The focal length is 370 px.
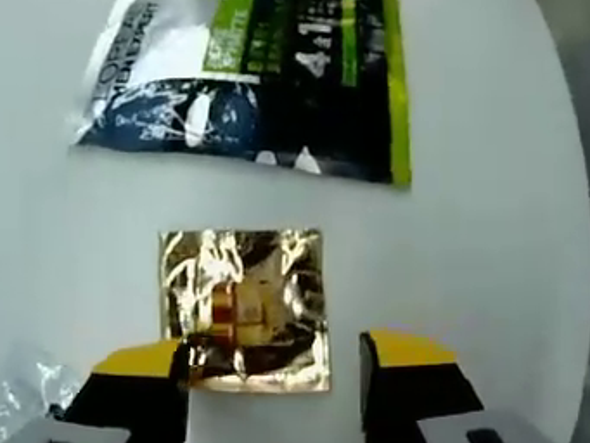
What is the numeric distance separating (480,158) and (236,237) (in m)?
0.118

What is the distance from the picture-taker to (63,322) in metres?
0.131

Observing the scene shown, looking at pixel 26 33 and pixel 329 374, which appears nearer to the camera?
pixel 329 374

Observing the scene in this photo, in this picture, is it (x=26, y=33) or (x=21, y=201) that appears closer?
(x=21, y=201)

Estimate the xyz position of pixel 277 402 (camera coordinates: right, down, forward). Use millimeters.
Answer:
(-5, 71, 131)

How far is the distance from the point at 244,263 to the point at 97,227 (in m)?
0.065

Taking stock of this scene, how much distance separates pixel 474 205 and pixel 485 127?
0.042 m

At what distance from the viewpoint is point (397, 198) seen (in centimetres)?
15.1

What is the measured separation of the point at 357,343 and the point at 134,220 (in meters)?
0.103

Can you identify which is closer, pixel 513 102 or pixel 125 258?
pixel 125 258

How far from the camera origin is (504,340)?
0.140 meters

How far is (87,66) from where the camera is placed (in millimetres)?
157

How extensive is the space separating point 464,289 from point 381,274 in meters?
0.039

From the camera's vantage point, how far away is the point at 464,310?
142mm

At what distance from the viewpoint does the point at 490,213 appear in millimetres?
152

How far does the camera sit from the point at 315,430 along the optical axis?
129 mm

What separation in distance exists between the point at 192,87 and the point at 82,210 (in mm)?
75

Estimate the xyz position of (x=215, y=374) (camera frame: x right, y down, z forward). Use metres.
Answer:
(-0.029, 0.060, 0.132)

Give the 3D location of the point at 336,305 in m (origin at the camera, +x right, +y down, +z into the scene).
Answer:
(0.016, 0.033, 0.140)

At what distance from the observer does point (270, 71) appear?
0.157 m

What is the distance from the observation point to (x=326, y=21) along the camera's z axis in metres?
0.166
